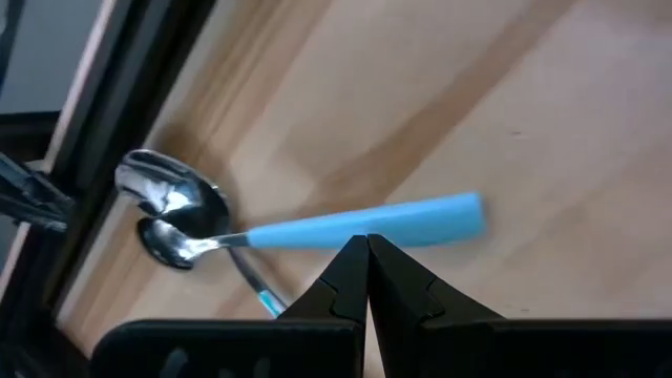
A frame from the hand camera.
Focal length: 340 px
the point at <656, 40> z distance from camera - 8.4 centimeters
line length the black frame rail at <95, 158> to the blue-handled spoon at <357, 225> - 10.8 centimeters
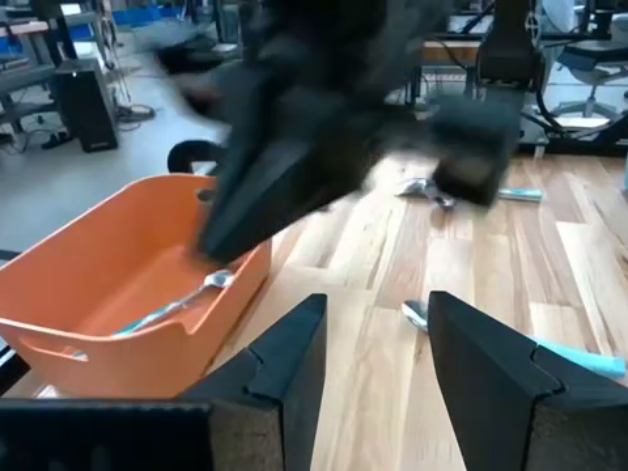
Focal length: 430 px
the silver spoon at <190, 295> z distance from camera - 37.8 centimeters
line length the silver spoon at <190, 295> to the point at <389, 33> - 27.7 centimeters
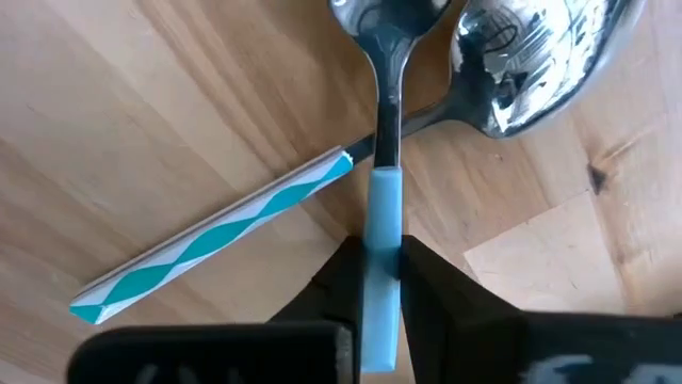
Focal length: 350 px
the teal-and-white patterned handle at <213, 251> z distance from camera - 10.9 centimeters
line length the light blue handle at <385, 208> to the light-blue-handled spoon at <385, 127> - 2.1 centimeters
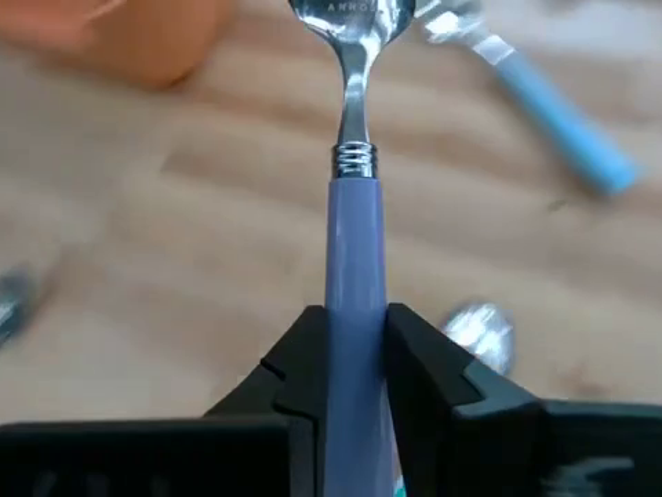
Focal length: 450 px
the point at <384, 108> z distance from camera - 25.0 centimeters
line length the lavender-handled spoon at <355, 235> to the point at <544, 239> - 15.5 centimeters
